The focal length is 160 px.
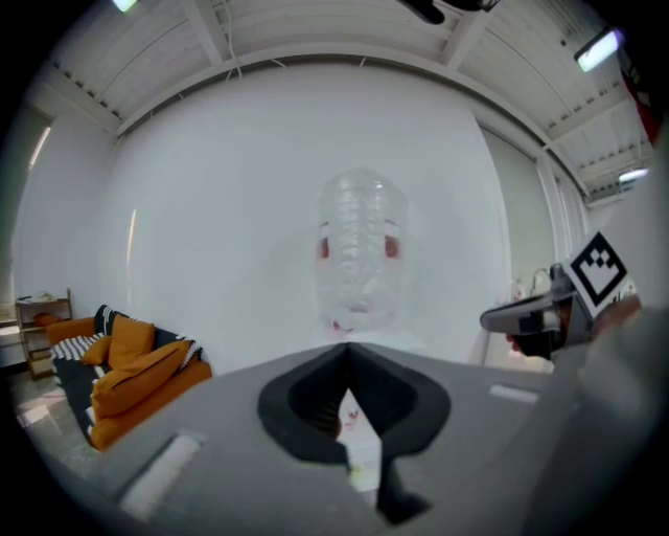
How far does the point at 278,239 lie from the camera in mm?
745

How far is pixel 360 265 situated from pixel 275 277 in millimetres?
470

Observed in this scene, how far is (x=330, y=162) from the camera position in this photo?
78.2 centimetres

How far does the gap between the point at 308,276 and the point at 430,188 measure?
2.752 feet

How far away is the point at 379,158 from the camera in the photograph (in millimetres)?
792

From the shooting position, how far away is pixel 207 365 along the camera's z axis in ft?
2.193

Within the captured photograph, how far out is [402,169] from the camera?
2.603ft

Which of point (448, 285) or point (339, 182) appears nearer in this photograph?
point (339, 182)

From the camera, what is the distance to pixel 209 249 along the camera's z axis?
731 millimetres

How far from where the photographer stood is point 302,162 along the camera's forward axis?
0.777 m

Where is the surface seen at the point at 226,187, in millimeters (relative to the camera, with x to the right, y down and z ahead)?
(-674, -459, 756)

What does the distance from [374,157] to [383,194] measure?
1.550 ft

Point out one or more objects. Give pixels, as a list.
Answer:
- black hollow [304,409]

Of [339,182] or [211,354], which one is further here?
[211,354]

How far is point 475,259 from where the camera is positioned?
0.796 meters

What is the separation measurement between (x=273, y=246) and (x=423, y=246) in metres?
0.773

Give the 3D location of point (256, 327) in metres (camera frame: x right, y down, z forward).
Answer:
(-0.424, 0.311, 0.713)
